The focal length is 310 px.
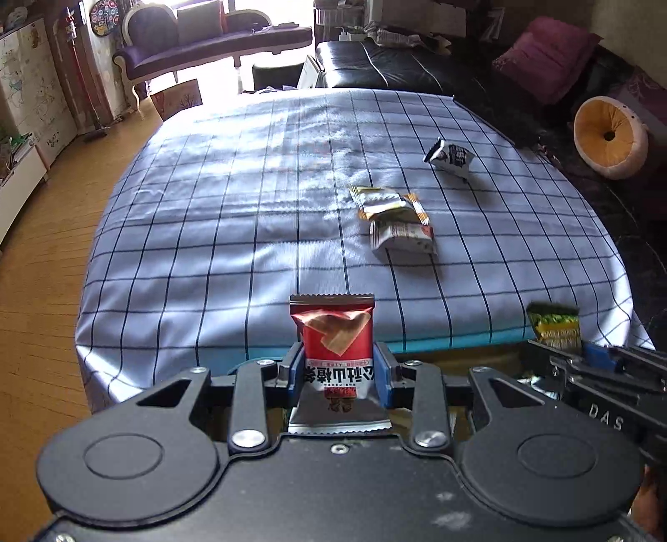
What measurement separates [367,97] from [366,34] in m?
1.785

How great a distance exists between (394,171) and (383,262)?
140 millimetres

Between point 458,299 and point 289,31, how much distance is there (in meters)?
2.578

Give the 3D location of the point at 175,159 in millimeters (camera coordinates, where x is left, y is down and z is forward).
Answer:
(230, -159, 365)

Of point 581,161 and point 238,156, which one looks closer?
point 238,156

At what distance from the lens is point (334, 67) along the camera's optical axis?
1323 mm

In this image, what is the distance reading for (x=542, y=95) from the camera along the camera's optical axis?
1.231 m

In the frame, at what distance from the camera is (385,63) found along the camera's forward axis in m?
1.334

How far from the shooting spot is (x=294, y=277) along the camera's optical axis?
0.269 m

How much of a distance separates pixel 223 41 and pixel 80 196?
157.4 cm

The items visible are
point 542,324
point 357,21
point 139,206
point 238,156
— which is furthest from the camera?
point 357,21

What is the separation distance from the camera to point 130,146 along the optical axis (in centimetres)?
157.3

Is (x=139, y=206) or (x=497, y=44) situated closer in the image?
(x=139, y=206)

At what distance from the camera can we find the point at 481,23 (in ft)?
5.180

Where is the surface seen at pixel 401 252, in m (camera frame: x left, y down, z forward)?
(-0.056, -0.021, 0.291)

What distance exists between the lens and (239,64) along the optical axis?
91.50 inches

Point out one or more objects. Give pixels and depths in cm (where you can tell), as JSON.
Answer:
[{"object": "red snack packet", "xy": [334, 334], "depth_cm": 14.8}, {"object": "round orange cushion", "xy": [609, 136]}, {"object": "purple pillow", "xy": [546, 54], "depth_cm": 113.7}, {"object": "checked table", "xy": [209, 209], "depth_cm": 31.3}]

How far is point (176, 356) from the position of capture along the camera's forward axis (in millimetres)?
220
